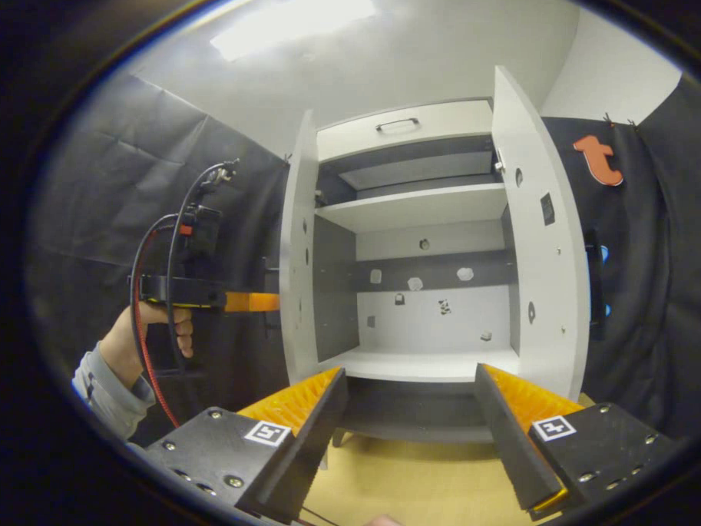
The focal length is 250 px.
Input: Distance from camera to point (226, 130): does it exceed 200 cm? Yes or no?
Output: no
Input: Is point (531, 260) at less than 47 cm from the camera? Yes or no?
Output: yes
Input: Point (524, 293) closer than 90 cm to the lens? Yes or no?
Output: yes
